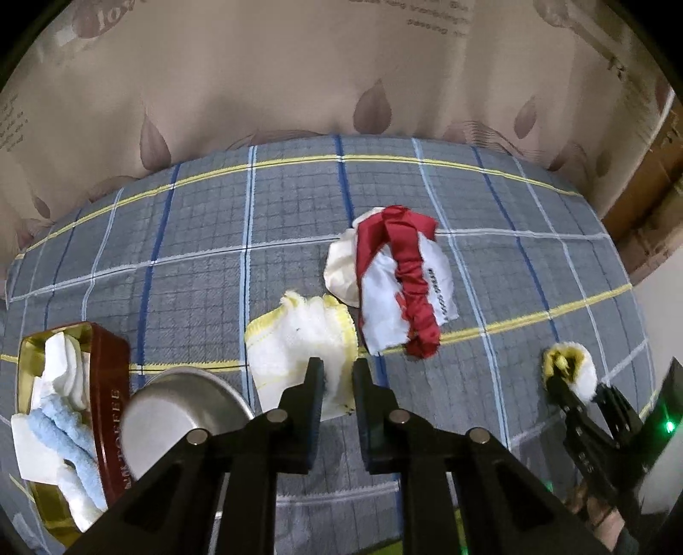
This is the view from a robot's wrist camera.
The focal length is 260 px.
which nearer the point at x=490, y=212 or the point at x=322, y=473	The point at x=322, y=473
distance camera to the point at x=309, y=265	0.228 m
camera-to-point at x=261, y=309 distance	0.207 m
